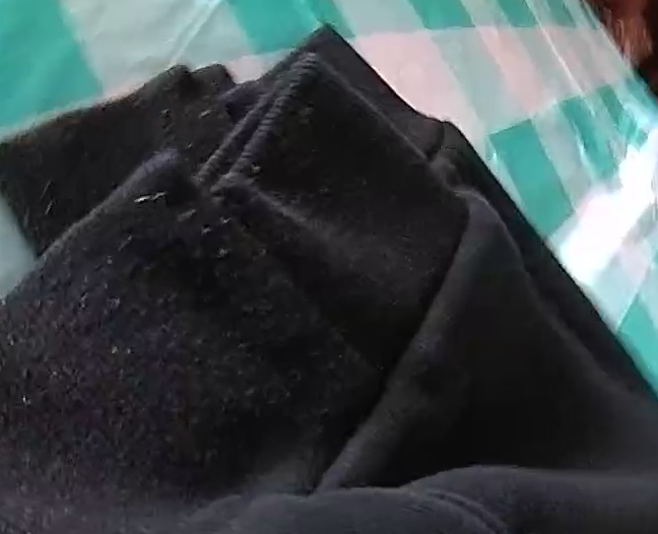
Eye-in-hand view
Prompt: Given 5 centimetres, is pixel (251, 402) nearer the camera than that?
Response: no

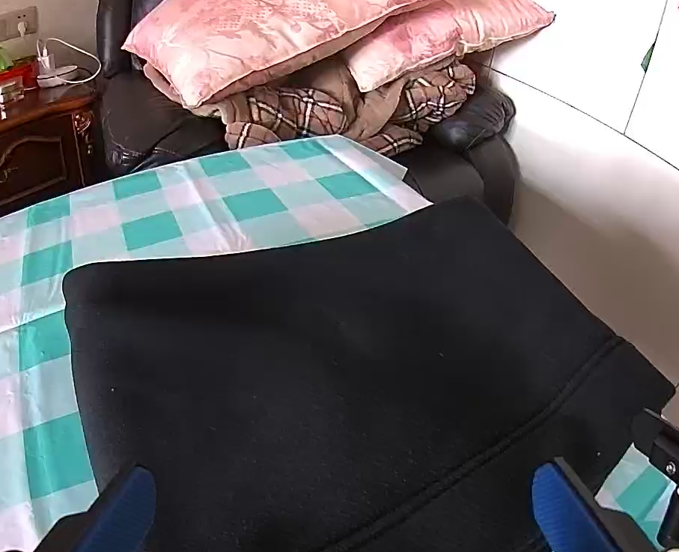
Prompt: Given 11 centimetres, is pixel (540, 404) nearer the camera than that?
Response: no

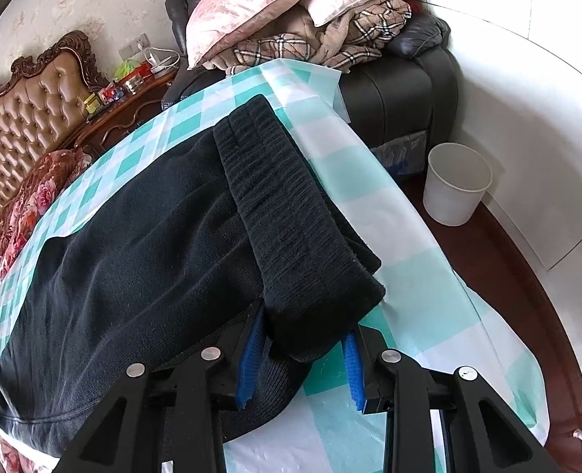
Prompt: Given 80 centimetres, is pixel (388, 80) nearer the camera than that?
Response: yes

